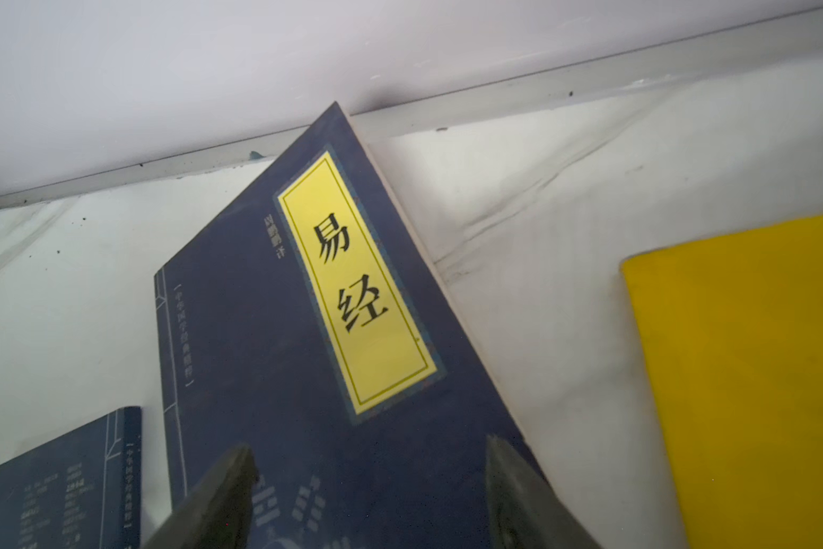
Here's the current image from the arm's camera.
Question: After spinning the image a half circle, would the yellow book at <757, 307> lie right or left of centre? Return JSON.
Answer: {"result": "left"}

Question: To put a marker next to the dark book at <322, 363> on the side farthest from the yellow book at <757, 307>, should it go on the left or right of the dark book at <322, 363> in the photo? Return JSON.
Answer: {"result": "left"}

